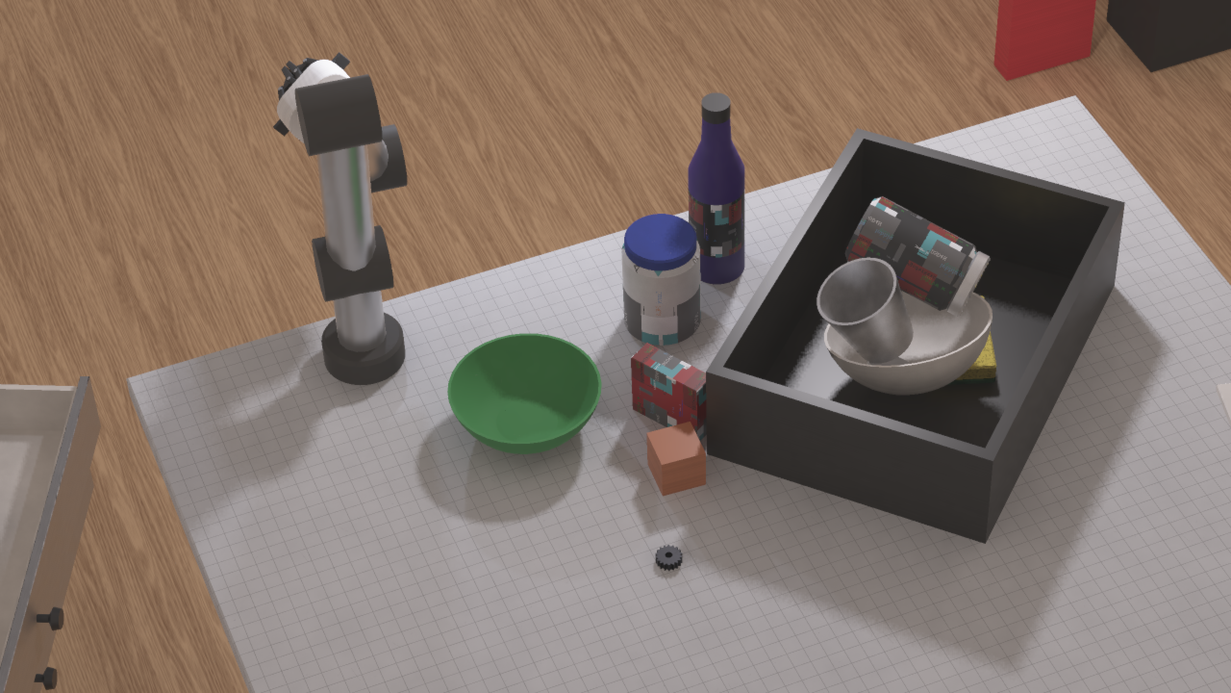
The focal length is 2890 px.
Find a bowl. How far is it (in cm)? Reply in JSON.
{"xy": [524, 392], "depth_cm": 300.6}
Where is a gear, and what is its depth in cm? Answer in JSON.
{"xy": [668, 557], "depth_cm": 284.7}
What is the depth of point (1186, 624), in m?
2.769
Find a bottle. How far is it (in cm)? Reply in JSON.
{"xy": [717, 194], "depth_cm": 302.8}
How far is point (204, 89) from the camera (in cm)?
463.9
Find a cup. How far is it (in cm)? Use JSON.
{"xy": [866, 309], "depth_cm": 294.8}
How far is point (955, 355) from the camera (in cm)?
287.0
